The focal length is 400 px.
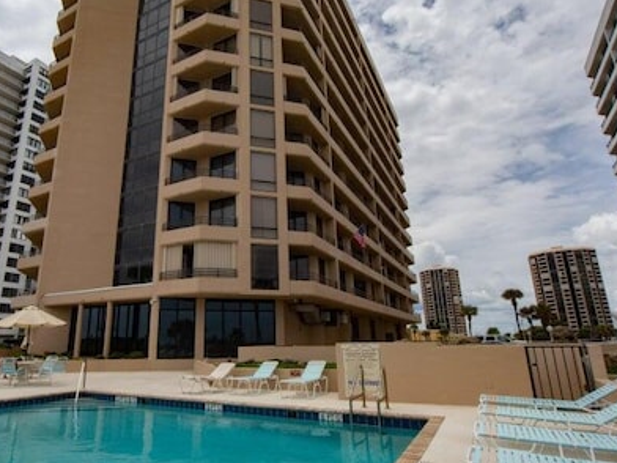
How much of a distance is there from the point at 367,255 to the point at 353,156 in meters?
9.17

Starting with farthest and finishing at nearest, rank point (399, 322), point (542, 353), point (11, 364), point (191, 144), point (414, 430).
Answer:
point (399, 322), point (191, 144), point (11, 364), point (542, 353), point (414, 430)

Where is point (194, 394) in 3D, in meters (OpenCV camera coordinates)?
(-3.66, 5.12, 12.21)

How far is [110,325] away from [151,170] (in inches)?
410

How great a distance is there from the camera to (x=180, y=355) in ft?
70.3

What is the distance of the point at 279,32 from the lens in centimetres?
2627

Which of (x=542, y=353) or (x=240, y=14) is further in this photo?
(x=240, y=14)

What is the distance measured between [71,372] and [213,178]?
41.4 ft

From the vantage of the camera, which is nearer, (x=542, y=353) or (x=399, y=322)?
(x=542, y=353)

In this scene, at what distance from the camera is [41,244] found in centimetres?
2719

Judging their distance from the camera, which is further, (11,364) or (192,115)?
(192,115)

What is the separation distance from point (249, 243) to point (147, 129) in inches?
482

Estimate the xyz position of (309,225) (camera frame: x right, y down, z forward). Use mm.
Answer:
(-173, -361, 26069)

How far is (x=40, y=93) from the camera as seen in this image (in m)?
59.2

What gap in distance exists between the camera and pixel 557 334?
3949 cm

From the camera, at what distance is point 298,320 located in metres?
24.6

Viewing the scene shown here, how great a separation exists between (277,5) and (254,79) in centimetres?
598

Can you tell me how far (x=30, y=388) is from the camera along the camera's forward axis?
1251 centimetres

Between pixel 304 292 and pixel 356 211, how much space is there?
15.0 meters

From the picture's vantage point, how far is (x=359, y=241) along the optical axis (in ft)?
95.6

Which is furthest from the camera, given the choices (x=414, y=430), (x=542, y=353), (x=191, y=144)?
(x=191, y=144)

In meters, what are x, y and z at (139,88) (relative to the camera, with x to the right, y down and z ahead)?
(-12.72, -10.59, 28.36)

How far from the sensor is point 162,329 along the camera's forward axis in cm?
2165
